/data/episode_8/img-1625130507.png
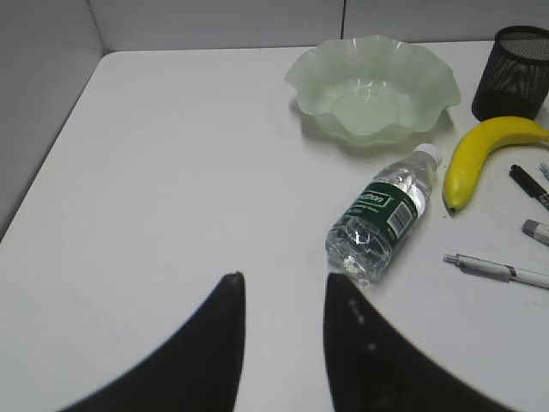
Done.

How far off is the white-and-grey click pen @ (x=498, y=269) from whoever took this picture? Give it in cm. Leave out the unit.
39.5
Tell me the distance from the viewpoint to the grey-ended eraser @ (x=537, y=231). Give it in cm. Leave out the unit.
42.0
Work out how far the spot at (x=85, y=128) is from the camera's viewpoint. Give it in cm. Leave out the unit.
56.6
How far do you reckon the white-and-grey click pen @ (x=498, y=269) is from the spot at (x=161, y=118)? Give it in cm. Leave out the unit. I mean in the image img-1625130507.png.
44.1
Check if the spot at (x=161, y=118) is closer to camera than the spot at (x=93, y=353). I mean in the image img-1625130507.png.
No
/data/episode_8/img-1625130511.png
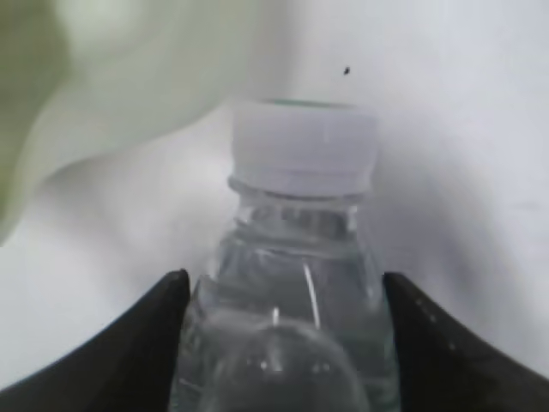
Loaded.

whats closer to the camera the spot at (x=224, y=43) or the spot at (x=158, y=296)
spot at (x=158, y=296)
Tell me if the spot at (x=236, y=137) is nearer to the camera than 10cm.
No
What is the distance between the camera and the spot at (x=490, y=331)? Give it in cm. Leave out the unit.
15.4
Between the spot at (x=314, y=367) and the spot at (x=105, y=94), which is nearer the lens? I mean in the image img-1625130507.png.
spot at (x=314, y=367)
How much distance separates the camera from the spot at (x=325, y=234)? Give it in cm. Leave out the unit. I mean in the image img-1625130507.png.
43.4
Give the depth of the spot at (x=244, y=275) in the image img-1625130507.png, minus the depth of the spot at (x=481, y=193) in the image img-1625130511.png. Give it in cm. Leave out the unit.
25.7
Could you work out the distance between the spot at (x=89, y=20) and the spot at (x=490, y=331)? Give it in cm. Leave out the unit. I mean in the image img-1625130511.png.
17.3
